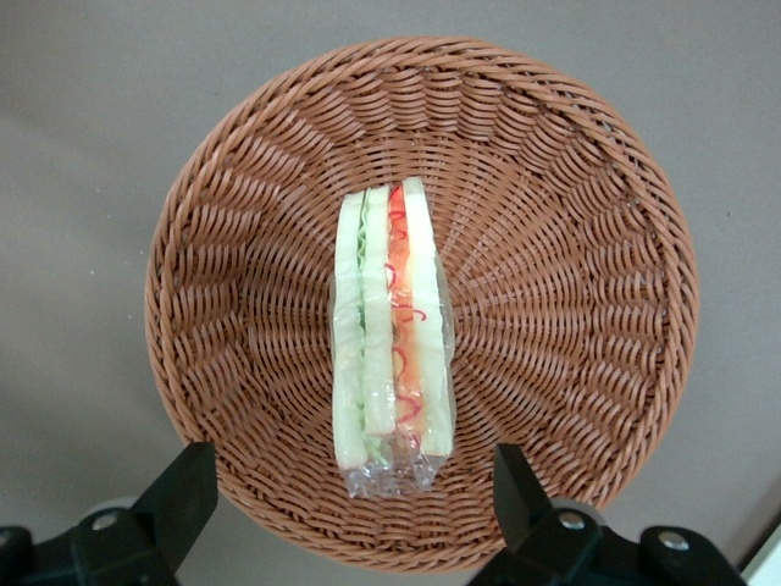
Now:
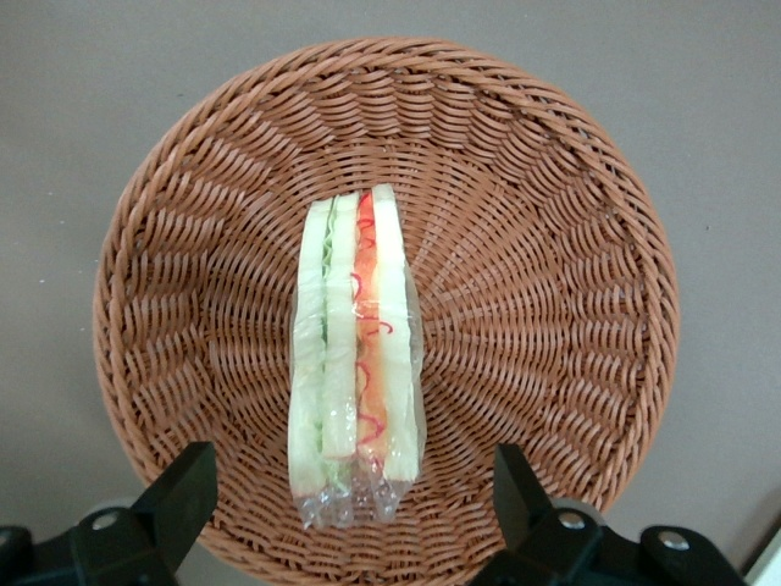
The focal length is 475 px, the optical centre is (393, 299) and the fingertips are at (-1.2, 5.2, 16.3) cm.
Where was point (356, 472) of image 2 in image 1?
[396, 448]
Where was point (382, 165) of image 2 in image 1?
[411, 158]
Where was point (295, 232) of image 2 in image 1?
[329, 223]
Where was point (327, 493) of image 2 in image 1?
[370, 467]
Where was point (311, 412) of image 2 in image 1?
[354, 393]
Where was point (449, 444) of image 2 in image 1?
[475, 423]
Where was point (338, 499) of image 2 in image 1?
[381, 472]
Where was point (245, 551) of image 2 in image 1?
[287, 520]
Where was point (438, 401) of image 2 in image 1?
[465, 382]
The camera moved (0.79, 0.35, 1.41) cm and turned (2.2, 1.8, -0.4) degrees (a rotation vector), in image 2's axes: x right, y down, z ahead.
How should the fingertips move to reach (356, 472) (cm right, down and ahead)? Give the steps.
In image 1: (396, 448)
Lens distortion: small
With the camera's turn undone = (396, 448) rotated by (-2.2, -1.8, 0.4) degrees = (380, 468)
Disparity in x = 380 - 356 = 24 px
Pixels from centre = 380 - 393 = -13 px
Depth = (focal length * move right - pixels from centre * move ahead) / disparity = (475 * 0.79 - (-13) * 1.41) / 24 = (375.25 - (-18.33)) / 24 = 393.58 / 24 = 16.4 cm
Right of the camera = (x - centre x) * depth / focal length = (356 - 393) * 16.4 / 475 = -1.3 cm
Down from the camera = (y - centre y) * depth / focal length = (472 - 299) * 16.4 / 475 = 6.0 cm
Offset = (right, down, depth) - fingertips = (-1.3, 6.0, 16.4) - (-1.2, 5.2, 16.3) = (-0.1, 0.8, 0.1) cm
Between the fingers? yes
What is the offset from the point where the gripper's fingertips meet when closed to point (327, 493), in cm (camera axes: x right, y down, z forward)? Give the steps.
In image 1: (370, 467)
Lens distortion: small
With the camera's turn undone = (370, 467) rotated by (-2.2, -1.8, 0.4) degrees = (353, 488)
Disparity in x = 353 - 327 = 26 px
Pixels from centre = 353 - 393 = -40 px
Depth = (focal length * move right - pixels from centre * move ahead) / disparity = (475 * 0.79 - (-40) * 1.41) / 26 = (375.25 - (-56.4)) / 26 = 431.65 / 26 = 16.6 cm
Right of the camera = (x - centre x) * depth / focal length = (327 - 393) * 16.6 / 475 = -2.3 cm
Down from the camera = (y - centre y) * depth / focal length = (493 - 299) * 16.6 / 475 = 6.8 cm
Offset = (right, down, depth) - fingertips = (-2.3, 6.8, 16.6) - (-1.2, 5.2, 16.3) = (-1.1, 1.6, 0.3) cm
Between the fingers? maybe
